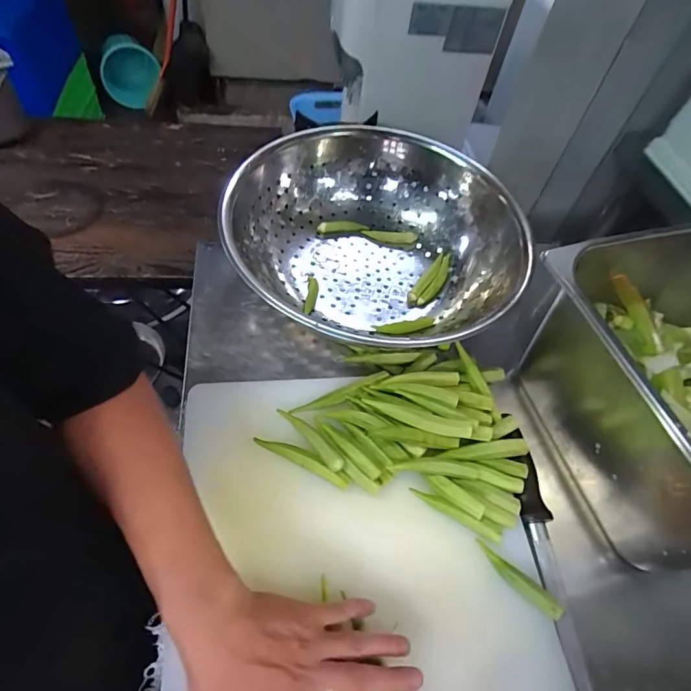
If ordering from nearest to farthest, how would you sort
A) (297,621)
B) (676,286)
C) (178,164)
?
(297,621), (676,286), (178,164)

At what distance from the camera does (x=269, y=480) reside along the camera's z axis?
45.7 cm

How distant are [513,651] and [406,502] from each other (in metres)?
0.15

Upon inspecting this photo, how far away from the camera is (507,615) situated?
402 millimetres

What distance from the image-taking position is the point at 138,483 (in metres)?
0.33

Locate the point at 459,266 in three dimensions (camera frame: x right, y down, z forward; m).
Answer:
(0.169, -0.117, 0.656)

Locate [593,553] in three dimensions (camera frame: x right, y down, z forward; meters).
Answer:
(0.284, 0.238, 0.504)

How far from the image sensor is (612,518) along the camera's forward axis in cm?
45.6

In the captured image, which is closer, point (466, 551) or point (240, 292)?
point (466, 551)

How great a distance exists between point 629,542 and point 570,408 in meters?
0.16

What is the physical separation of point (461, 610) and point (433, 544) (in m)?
0.06

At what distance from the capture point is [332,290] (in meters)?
0.64

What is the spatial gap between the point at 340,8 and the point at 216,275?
32.85 inches

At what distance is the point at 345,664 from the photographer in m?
0.34

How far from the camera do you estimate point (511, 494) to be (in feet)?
1.52

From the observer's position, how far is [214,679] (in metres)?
0.31

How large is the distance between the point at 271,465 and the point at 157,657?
18.5 centimetres

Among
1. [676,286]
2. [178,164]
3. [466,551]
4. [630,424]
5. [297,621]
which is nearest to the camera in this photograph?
[297,621]

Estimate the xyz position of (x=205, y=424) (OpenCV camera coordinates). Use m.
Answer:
(-0.152, 0.085, 0.476)

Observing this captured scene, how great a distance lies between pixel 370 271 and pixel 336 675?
50.9 centimetres

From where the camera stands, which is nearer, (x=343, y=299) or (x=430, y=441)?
(x=430, y=441)

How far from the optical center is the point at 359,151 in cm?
67.9

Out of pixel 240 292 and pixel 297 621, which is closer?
pixel 297 621
